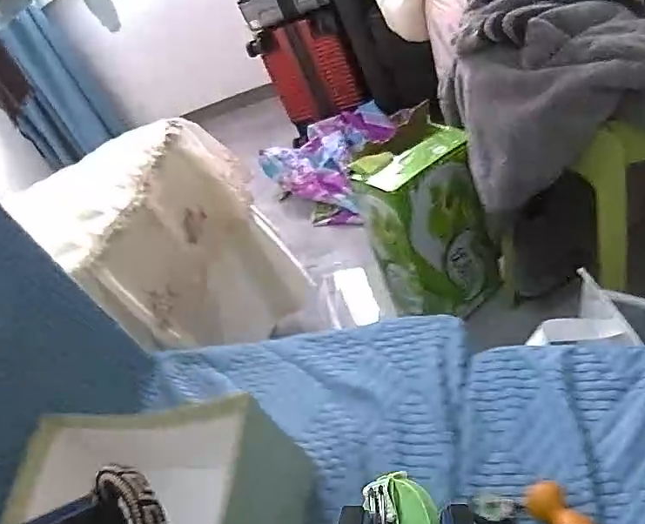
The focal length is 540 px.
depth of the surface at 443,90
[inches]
approx. 34.0 inches
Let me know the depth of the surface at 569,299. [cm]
approx. 90.8 centimeters
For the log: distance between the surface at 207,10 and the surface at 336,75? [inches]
approx. 35.3 inches
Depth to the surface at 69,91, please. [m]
approx. 2.147 meters
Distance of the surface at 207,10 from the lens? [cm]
approx. 205.5 centimeters
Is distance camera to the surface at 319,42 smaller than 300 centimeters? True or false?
true
